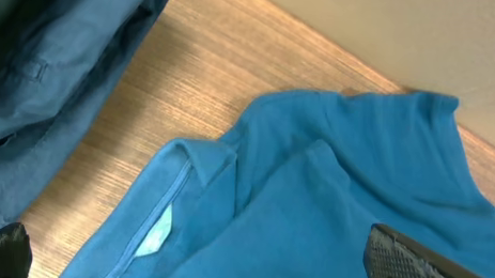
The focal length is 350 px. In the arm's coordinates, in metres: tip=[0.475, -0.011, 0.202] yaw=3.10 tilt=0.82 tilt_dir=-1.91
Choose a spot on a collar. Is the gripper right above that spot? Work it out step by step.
Collar: at (138, 205)
Going straight down, the gripper lands at: (123, 234)
Offset right in the image ~ 0.011 m
Offset up in the image ~ 0.023 m
Image right, in the arm's axes = (cos(yaw), sin(yaw)) = (cos(3.10), sin(3.10)) = (-0.999, 0.042)
Image up, in the arm's axes = (-sin(yaw), cos(yaw)) = (-0.042, -0.999)
Move = offset right * image right + offset up * image up = 0.011 * (-0.999, 0.042) + 0.023 * (-0.042, -0.999) = (-0.012, -0.023) m
Target = tip + move = (0.475, -0.011) + (-0.012, -0.023) = (0.463, -0.034) m
Length of the move = sqrt((-0.012)**2 + (-0.023)**2) = 0.026 m
Lined up (within 0.02 m)? 0.026 >= 0.02, so no
